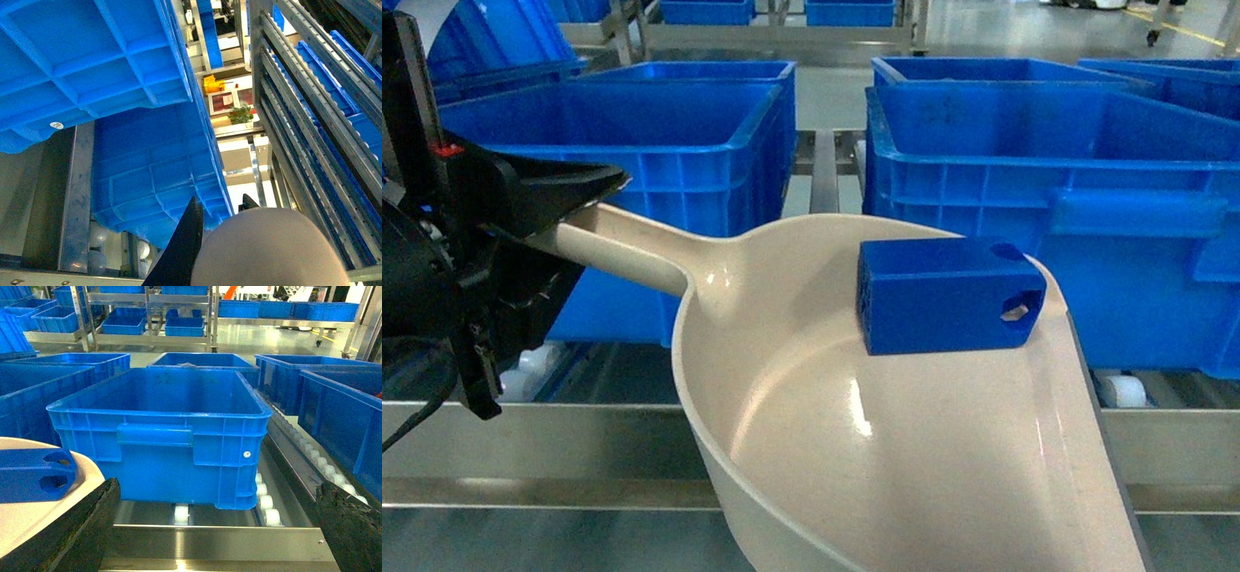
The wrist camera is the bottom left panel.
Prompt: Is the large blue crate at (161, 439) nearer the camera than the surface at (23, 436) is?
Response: Yes.

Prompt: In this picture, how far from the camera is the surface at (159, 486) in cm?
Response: 37.3

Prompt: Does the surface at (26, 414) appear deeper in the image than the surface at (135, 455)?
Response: Yes.

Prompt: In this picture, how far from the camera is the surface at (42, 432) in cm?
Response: 48.1

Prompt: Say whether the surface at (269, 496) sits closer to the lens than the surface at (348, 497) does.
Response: No.

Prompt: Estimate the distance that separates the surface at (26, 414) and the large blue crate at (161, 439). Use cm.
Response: 29.3

